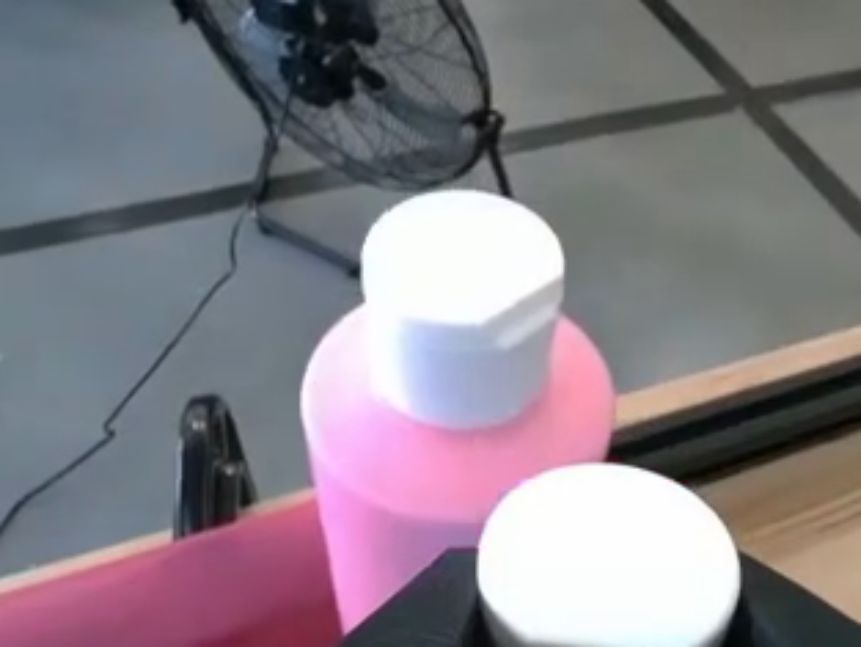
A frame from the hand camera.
- In pixel coordinates with the origin at the top-left and y increasing downward, which has the smaller y value: the floor fan or the white cap near column 460, row 251?
- The floor fan
- A list sorted from nearest to farthest from the camera puts the pink bottle near column 455, row 392 before the floor fan. Is that order wrong or correct?
- Correct
- Suppose a depth-based mist overlay is applied to the picture. Which of the floor fan or the pink bottle near column 455, row 392 would be hidden less by the mist?
- The pink bottle
